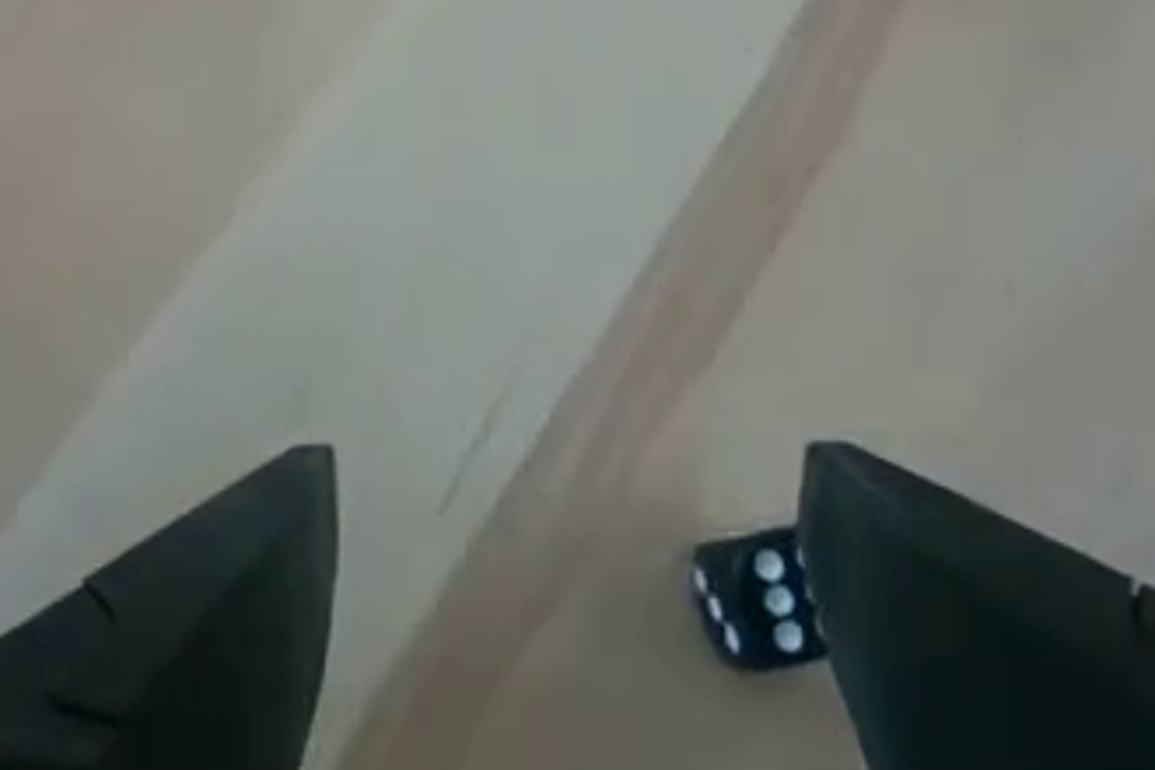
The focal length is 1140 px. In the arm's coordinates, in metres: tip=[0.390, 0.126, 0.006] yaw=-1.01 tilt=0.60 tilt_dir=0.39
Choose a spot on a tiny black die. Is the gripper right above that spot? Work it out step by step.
Tiny black die: pixel (747, 600)
Going straight down, the gripper lands at: (547, 497)
Gap right in the picture ≈ 0.019 m
Gap up in the picture ≈ -0.011 m
Picture right, in the arm's axes = (cos(yaw), sin(yaw)) = (cos(-1.01), sin(-1.01)) = (0.532, -0.847)
Picture up, in the arm's axes = (-sin(yaw), cos(yaw)) = (0.847, 0.532)
Move = gap right · picture right + gap up · picture up = 0.019 · (0.532, -0.847) + (-0.011) · (0.847, 0.532) = (0.001, -0.022) m
New position = tip + move = (0.390, 0.126) + (0.001, -0.022) = (0.391, 0.104) m
Distance to move = √(0.001² + (-0.022)²) = 0.022 m
Lined up (within 0.02 m)? 0.022 ≥ 0.02, so no
